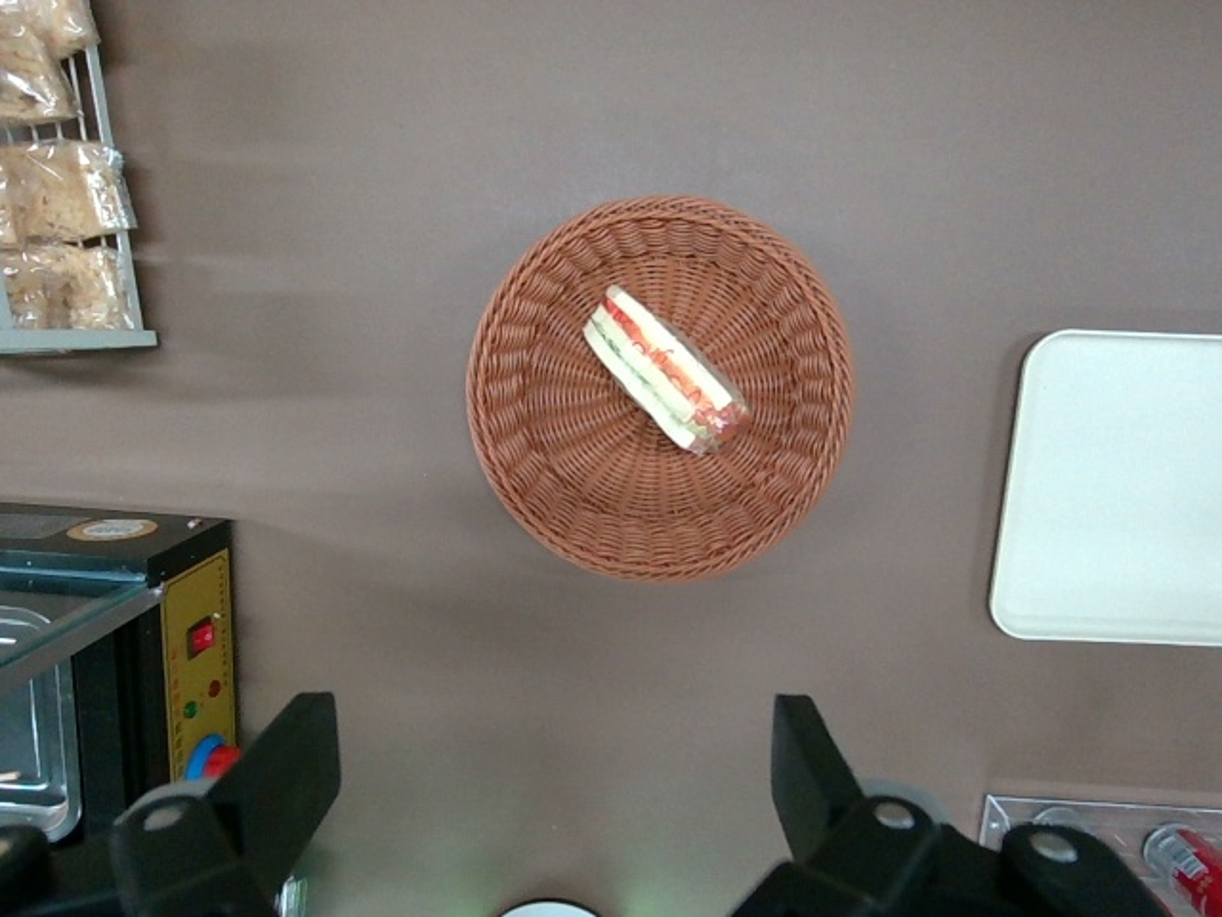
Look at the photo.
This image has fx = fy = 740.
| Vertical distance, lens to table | 619 mm |
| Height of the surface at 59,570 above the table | 123 mm |
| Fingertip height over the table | 469 mm |
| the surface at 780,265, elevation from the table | 56 mm |
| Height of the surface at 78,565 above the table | 121 mm |
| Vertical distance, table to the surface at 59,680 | 142 mm |
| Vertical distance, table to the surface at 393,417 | 0 mm |
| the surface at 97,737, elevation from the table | 139 mm |
